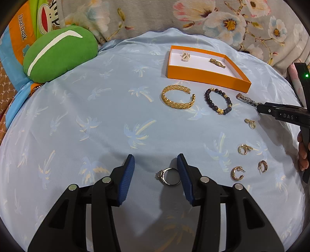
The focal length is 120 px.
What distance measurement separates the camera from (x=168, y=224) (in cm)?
8.3

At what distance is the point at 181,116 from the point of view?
0.559 feet

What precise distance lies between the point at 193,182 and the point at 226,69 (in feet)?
1.24

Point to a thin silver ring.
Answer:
(169, 176)

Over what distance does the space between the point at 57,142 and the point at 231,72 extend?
0.46 meters

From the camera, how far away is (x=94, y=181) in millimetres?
109

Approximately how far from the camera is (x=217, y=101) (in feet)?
0.65

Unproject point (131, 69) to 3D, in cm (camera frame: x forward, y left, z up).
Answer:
(27.5, 5.9, 14.3)

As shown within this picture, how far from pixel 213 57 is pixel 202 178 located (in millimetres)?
432

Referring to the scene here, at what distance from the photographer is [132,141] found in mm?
144

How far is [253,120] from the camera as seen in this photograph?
0.16 metres

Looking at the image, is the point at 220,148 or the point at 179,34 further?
the point at 179,34

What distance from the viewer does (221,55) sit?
0.33m

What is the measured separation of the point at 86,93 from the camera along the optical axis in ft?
0.70

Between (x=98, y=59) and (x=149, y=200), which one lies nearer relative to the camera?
(x=149, y=200)

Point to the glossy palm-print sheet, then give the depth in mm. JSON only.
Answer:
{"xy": [96, 120], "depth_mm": 166}

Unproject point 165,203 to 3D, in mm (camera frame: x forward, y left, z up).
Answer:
(98, -11, -74)

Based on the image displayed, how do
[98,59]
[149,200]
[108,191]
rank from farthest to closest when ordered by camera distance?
[98,59], [149,200], [108,191]

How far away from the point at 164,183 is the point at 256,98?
11.62 inches
